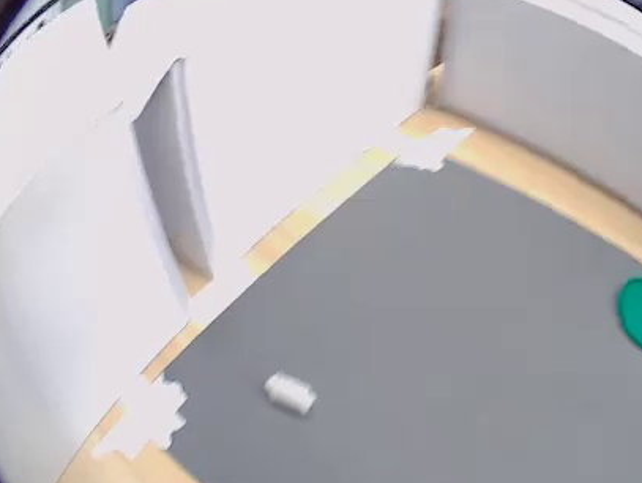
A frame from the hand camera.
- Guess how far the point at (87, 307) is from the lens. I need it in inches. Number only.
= 8.5
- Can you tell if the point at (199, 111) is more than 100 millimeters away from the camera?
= yes
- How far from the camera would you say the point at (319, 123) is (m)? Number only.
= 0.364
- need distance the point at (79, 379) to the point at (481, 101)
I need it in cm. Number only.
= 51.1
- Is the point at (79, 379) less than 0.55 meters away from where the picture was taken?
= yes
